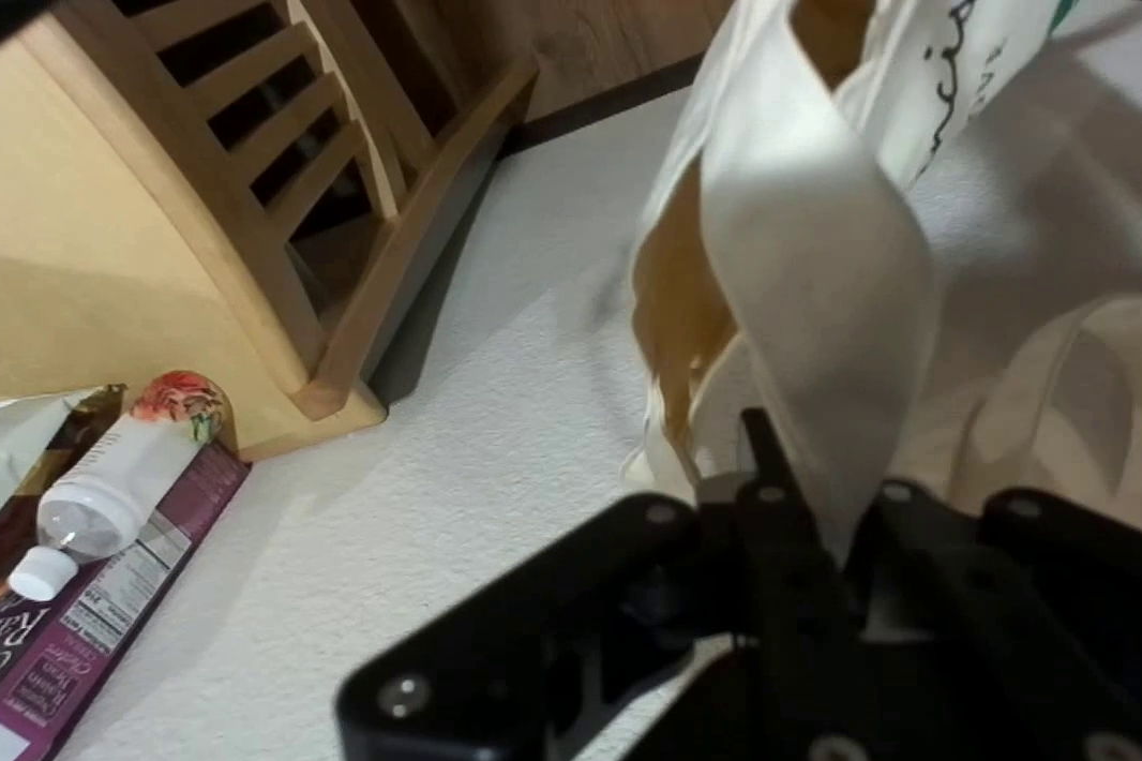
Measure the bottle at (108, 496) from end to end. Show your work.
True span ~ 20.6 cm
Edge pixels: (17, 591), (216, 385)
Apparent span = sqrt((216 - 17)**2 + (591 - 385)**2) = 286 px
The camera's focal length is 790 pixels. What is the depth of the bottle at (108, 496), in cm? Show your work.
Depth = focal length * true span / apparent span = 790 * 20.6 / 286 = 56.9 cm
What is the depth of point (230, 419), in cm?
69.8
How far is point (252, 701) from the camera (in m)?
0.494
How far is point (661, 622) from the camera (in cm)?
12.2
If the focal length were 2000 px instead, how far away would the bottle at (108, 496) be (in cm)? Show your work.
Depth = focal length * true span / apparent span = 2000 * 20.6 / 286 = 144.1 cm
